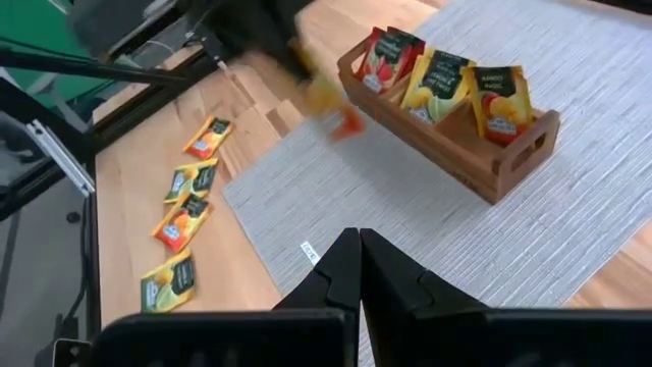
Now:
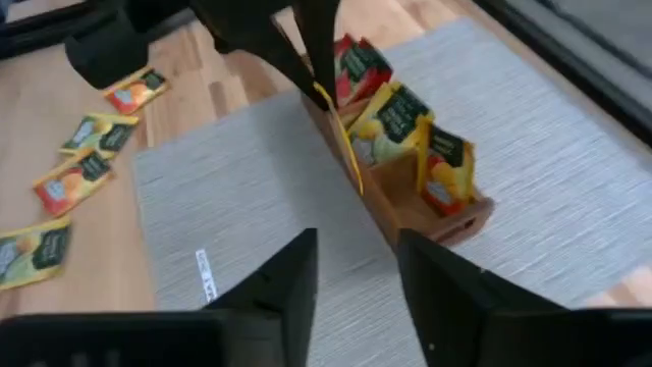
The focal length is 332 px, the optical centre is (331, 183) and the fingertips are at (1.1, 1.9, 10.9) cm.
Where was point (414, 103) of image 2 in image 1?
[452, 60]
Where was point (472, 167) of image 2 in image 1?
[525, 89]
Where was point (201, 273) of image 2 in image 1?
[311, 260]
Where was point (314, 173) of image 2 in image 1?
[381, 153]
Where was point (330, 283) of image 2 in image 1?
[428, 235]
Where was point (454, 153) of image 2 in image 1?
[505, 84]
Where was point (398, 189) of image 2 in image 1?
[464, 139]
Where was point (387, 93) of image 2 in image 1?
[425, 62]
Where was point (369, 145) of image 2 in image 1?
[424, 111]
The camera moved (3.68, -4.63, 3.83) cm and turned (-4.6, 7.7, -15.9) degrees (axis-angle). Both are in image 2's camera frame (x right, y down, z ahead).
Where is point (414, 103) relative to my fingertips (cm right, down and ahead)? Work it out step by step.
In image 1: (452, 60)
Lens distortion: small
Without the rotation = (452, 60) rotated by (4.6, -7.7, 15.9) degrees = (438, 67)
Disparity in y = 67 − 103 = -36 px
Pixels from centre = 67 − 183 = -116 px
Depth = (focal length × move down − pixels from centre × move ahead) ÷ disparity = (332 × (-4.63) − (-116) × 3.83) ÷ (-36) = (-1537.16 − (-444.28)) ÷ (-36) = -1092.88 ÷ (-36) = 30.4 cm
Right of the camera = (x − centre x) × depth ÷ focal length = (414 − 331) × 30.4 ÷ 332 = 7.6 cm
Down from the camera = (y − centre y) × depth ÷ focal length = (103 − 183) × 30.4 ÷ 332 = -7.3 cm
Offset = (right, down, depth) − fingertips = (7.6, -7.3, 30.4) − (1.1, 1.9, 10.9) = (6.5, -9.2, 19.5) cm
Between the fingers? no
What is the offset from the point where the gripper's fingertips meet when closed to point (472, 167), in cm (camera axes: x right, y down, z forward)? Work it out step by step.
In image 1: (525, 89)
Lens distortion: small
Without the rotation = (525, 89) rotated by (4.6, -7.7, 15.9) degrees = (493, 116)
Disparity in y = 116 − 167 = -51 px
Pixels from centre = 116 − 183 = -67 px
Depth = (focal length × move down − pixels from centre × move ahead) ÷ disparity = (332 × (-4.63) − (-67) × 3.83) ÷ (-51) = (-1537.16 − (-256.61)) ÷ (-51) = -1280.55 ÷ (-51) = 25.1 cm
Right of the camera = (x − centre x) × depth ÷ focal length = (472 − 331) × 25.1 ÷ 332 = 10.7 cm
Down from the camera = (y − centre y) × depth ÷ focal length = (167 − 183) × 25.1 ÷ 332 = -1.2 cm
Offset = (right, down, depth) − fingertips = (10.7, -1.2, 25.1) − (1.1, 1.9, 10.9) = (9.6, -3.1, 14.2) cm
Between the fingers? no
